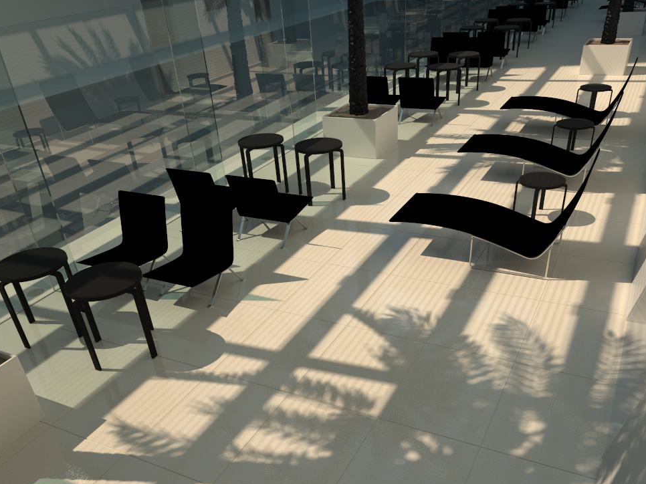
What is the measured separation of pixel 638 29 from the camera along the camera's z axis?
19.6 meters

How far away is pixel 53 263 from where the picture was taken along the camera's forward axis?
5687 millimetres

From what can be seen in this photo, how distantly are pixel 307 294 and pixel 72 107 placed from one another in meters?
3.34

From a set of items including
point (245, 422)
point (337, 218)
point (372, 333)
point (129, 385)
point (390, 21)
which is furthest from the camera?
point (390, 21)

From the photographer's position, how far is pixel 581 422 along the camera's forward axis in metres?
4.27

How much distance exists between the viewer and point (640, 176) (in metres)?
8.81

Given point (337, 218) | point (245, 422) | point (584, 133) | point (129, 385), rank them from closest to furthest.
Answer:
point (245, 422)
point (129, 385)
point (337, 218)
point (584, 133)

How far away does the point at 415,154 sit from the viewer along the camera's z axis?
10.5 m

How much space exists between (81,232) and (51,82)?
5.34 ft

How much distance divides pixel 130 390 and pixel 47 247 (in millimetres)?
2338

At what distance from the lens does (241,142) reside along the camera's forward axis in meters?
9.01

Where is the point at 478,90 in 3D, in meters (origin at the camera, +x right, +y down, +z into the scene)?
(3.63, -3.46, 14.48)

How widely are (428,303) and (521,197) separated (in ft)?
10.4

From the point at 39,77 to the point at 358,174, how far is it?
486 cm

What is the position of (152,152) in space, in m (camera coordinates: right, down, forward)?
(-2.24, -1.14, 8.07)

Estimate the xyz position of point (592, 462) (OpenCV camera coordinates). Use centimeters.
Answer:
(191, 154, 389)

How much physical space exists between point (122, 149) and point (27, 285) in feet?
6.81

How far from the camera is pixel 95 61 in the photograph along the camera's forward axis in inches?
281

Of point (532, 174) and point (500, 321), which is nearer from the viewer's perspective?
point (500, 321)

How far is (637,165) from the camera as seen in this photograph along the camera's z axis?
9.25 meters

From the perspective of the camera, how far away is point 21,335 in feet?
18.7

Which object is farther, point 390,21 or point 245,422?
point 390,21

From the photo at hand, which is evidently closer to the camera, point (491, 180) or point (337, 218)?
point (337, 218)
